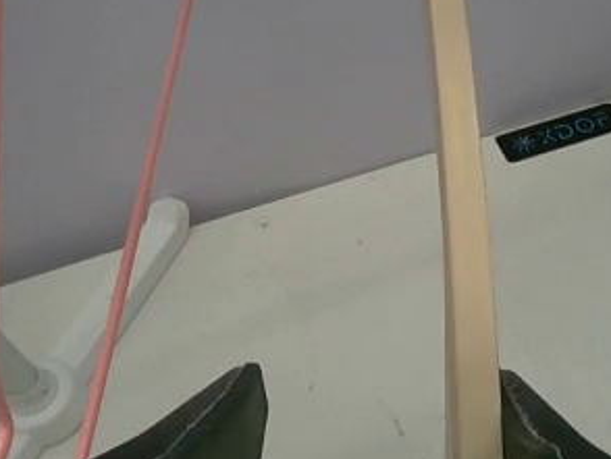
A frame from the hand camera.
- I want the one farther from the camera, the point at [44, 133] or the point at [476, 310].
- The point at [44, 133].
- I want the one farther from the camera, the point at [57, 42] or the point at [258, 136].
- The point at [258, 136].
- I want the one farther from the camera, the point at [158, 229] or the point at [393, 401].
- The point at [158, 229].
